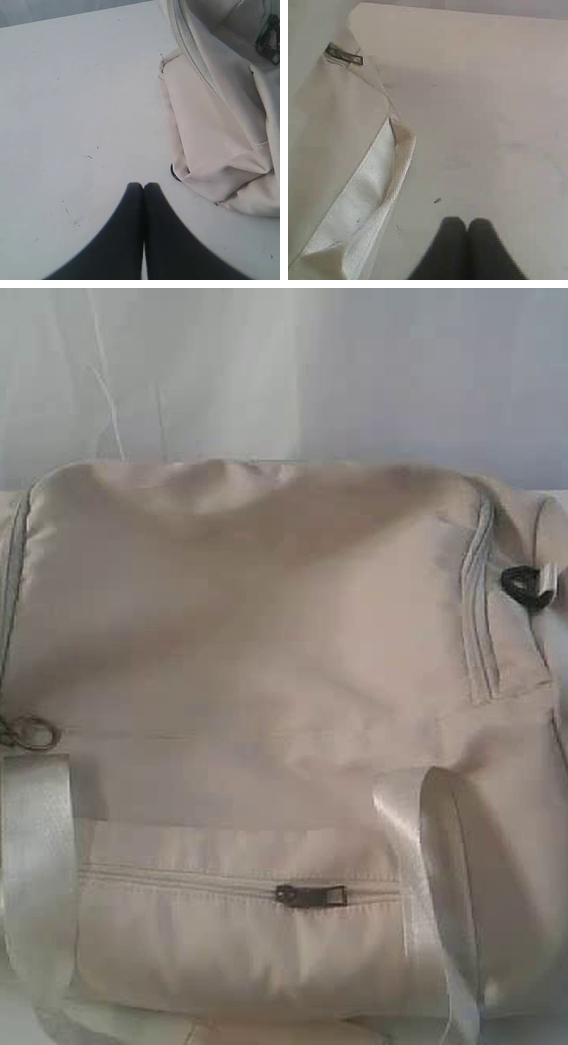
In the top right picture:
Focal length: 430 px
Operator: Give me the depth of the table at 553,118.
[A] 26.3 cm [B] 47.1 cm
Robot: [B] 47.1 cm
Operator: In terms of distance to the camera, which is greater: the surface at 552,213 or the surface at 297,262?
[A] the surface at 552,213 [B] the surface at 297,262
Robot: [A] the surface at 552,213
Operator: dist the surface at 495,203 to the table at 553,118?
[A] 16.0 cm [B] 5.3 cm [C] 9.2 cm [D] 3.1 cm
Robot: [A] 16.0 cm
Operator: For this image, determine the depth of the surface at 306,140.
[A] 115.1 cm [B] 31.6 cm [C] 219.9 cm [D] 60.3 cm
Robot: [B] 31.6 cm
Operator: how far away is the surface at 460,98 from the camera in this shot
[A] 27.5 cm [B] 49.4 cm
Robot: [B] 49.4 cm
